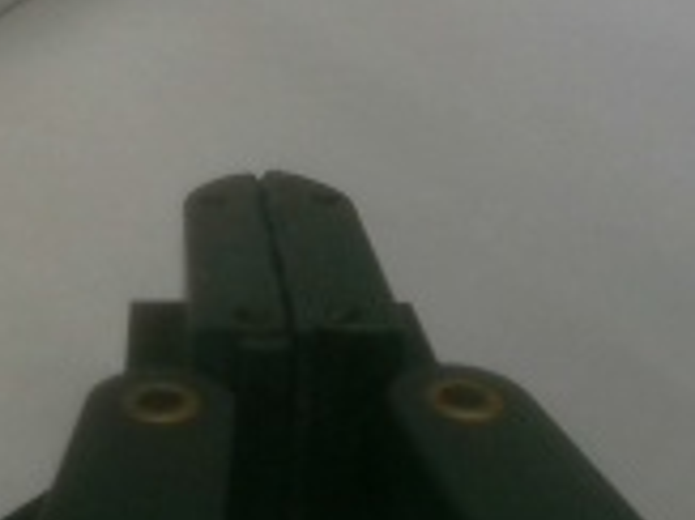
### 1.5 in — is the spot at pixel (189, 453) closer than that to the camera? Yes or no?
No.

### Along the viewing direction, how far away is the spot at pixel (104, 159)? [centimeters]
17.1

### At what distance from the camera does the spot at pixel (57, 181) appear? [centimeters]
16.9

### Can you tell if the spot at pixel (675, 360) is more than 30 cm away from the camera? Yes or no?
No.

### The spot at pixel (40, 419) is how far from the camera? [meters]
0.153

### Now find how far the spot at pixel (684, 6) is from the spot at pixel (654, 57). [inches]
0.6

